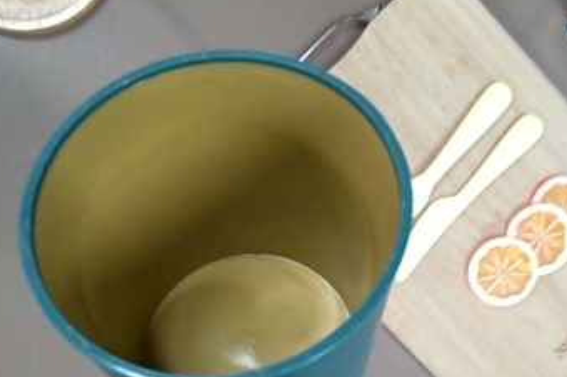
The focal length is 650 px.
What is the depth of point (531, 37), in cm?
54.5
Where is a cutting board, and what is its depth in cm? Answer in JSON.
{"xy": [436, 47], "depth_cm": 51.9}
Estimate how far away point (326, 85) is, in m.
0.15
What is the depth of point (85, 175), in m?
0.16
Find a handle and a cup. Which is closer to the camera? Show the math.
Handle: at (524, 132), depth ~ 52.5 cm
Cup: at (205, 157), depth ~ 17.8 cm
Compare the depths: 17.8 < 52.5
Closer to the camera: cup
